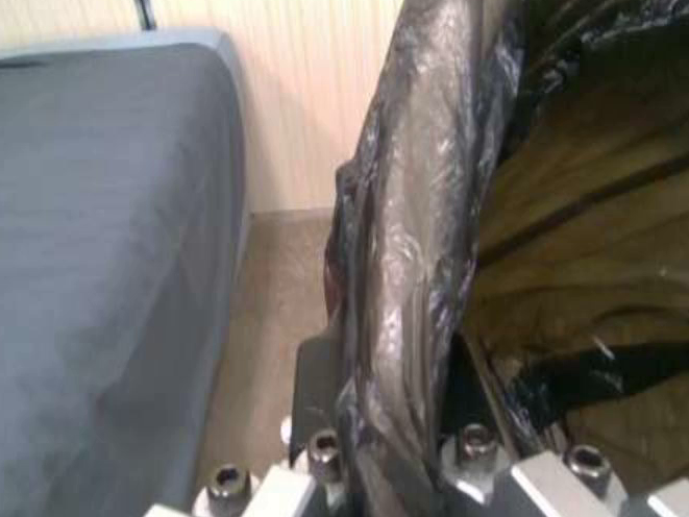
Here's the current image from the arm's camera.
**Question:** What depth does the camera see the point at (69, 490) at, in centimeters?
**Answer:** 31.4 cm

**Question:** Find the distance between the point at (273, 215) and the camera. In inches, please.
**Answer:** 38.5 in

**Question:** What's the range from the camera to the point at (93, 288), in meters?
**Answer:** 0.397 m

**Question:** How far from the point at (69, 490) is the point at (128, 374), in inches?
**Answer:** 3.4 in

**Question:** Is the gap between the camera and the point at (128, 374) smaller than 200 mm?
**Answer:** no

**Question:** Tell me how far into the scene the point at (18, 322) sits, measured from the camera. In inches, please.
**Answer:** 14.5 in

